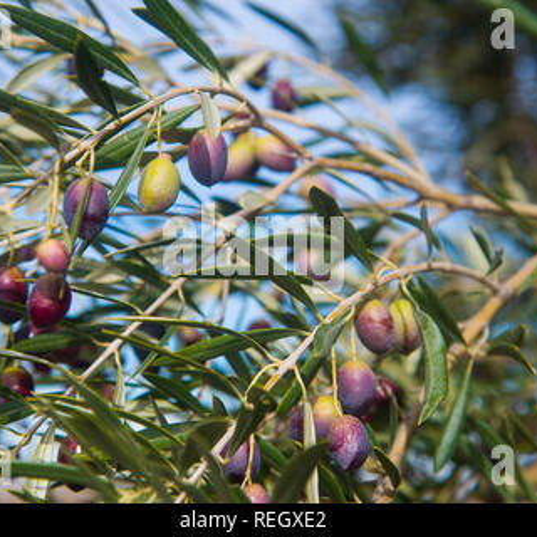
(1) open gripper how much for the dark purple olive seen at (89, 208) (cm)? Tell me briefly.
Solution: The dark purple olive seen at (89, 208): about 1.5cm.
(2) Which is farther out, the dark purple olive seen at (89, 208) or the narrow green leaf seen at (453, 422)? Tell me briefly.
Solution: Probably the narrow green leaf.
